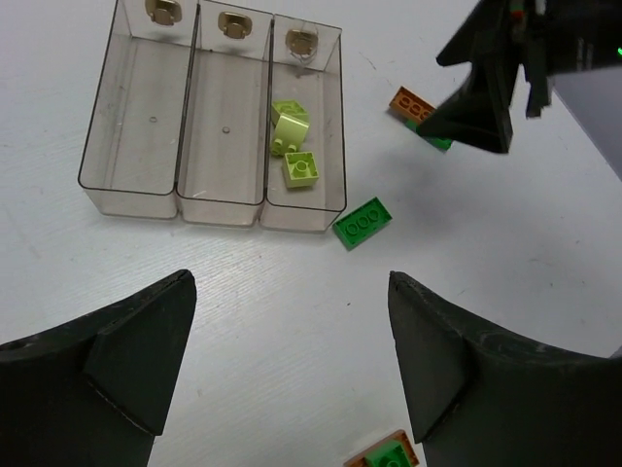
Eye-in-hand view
**If the image were rotated 180 degrees in its own plane, which side of the orange lego seen at [406, 104] would the bright green lego seen at [301, 174] be on, left or right?**
right

**If a detector's box for the orange lego seen at [406, 104] landed squarely on the bright green lego seen at [301, 174], is the box displaced to the left or right of where it belongs?**
left

